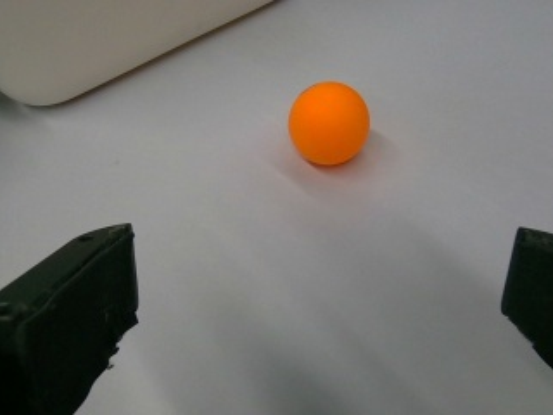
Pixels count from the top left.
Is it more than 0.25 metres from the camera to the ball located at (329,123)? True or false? false
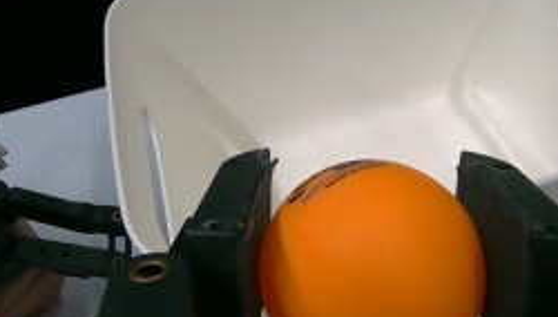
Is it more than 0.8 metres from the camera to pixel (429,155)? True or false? false
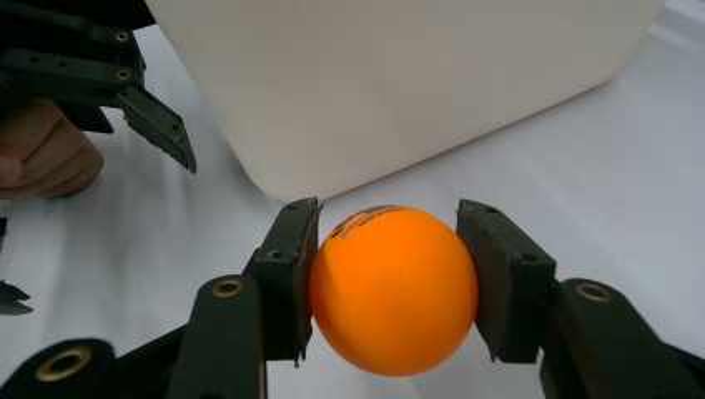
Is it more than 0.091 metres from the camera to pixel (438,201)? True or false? true
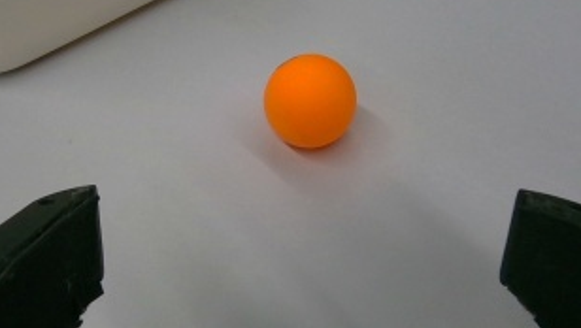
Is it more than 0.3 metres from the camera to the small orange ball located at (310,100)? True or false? false
